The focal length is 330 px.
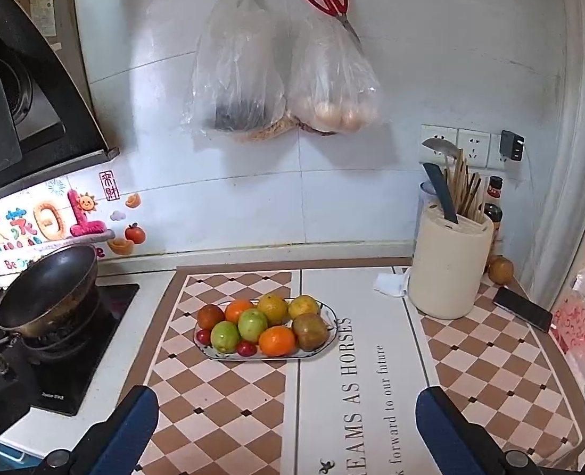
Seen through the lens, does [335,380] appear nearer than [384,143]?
Yes

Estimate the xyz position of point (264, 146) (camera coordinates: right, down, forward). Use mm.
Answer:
(-58, -198, 692)

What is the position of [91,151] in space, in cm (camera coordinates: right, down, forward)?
(-42.3, -20.4, 59.5)

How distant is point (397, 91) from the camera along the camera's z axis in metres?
0.617

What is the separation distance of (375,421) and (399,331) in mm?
208

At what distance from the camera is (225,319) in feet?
2.000

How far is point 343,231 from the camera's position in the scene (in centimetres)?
79.7

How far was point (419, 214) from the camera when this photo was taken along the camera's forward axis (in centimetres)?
72.8

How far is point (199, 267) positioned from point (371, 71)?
620 mm

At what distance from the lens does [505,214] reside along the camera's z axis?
2.426ft

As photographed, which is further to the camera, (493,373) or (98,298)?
(98,298)

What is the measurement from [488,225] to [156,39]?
754 mm

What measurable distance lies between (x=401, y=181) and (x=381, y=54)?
29.3cm

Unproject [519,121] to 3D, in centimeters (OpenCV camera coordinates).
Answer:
(53.0, -30.4, 61.2)

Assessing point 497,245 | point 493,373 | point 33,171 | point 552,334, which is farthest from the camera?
point 497,245

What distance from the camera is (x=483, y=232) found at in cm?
52.5

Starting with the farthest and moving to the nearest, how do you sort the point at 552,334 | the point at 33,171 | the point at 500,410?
the point at 33,171 > the point at 552,334 > the point at 500,410

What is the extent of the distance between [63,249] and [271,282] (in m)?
0.561

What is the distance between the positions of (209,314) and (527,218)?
84.3cm

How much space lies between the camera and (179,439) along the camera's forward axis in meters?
0.426

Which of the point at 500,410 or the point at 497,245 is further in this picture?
the point at 497,245

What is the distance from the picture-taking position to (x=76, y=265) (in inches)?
27.63

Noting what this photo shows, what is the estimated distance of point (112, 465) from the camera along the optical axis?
66 millimetres
